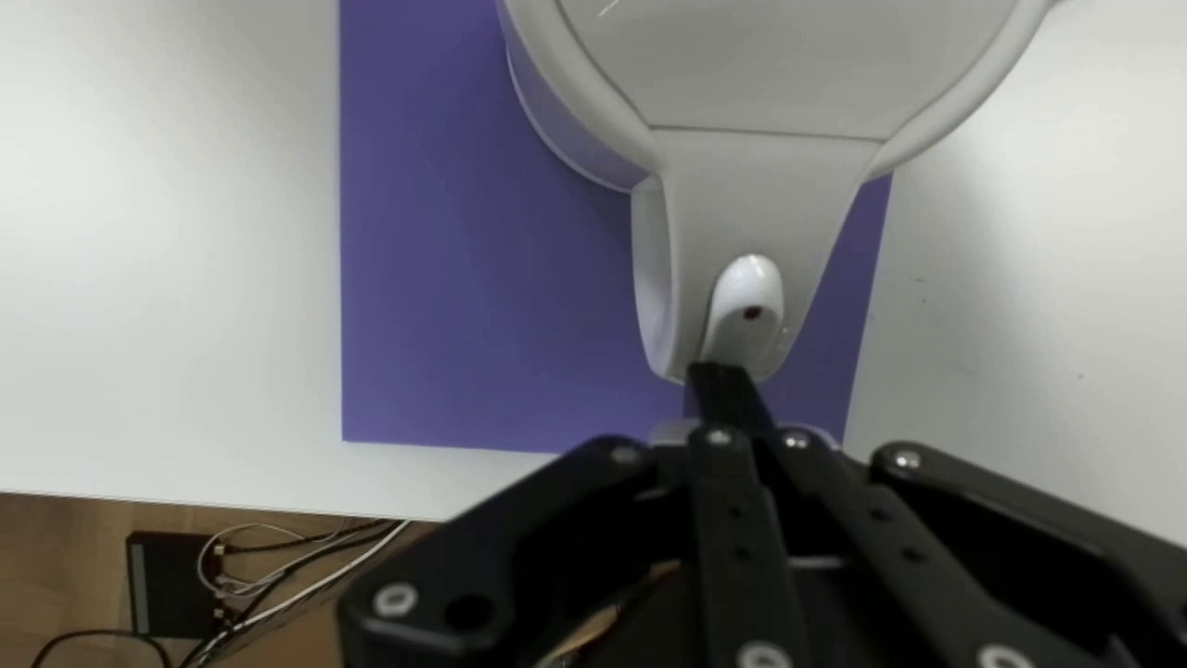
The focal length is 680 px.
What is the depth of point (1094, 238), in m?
0.341
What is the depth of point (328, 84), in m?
0.301
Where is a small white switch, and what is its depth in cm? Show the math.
Location: (748, 292)
Endpoints: (708, 308), (784, 322)
Size in pixels = sqrt((784 - 708)^2 + (322 - 308)^2) = 77 px
True size ≈ 1.8 cm
Distance = focal length * true size / size in pixels = 680 * 1.8 / 77 = 15.9 cm
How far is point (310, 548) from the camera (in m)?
1.141
